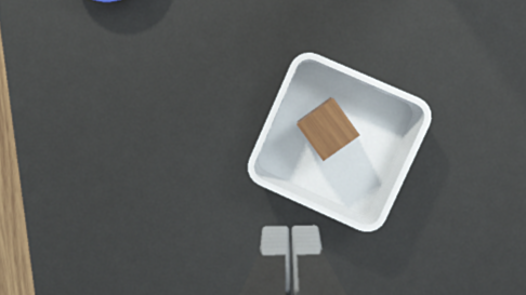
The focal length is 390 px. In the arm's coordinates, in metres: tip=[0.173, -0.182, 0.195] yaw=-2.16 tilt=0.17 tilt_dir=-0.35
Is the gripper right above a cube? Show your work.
Cube: at (327, 129)
Spot straight below the gripper: (298, 135)
Offset right in the image: about 0.027 m
Offset up in the image: about 0.011 m
Image right, in the arm's axes = (cos(yaw), sin(yaw)) = (cos(-2.16), sin(-2.16)) = (-0.556, -0.831)
Image up, in the arm's axes = (-sin(yaw), cos(yaw)) = (0.831, -0.556)
Move = offset right * image right + offset up * image up = 0.027 * (-0.556, -0.831) + 0.011 * (0.831, -0.556) = (-0.006, -0.029) m
Target = tip + move = (0.173, -0.182) + (-0.006, -0.029) = (0.167, -0.211) m
Distance to move = sqrt((-0.006)^2 + (-0.029)^2) = 0.030 m
Lined up (within 0.02 m)? 0.030 >= 0.02, so no
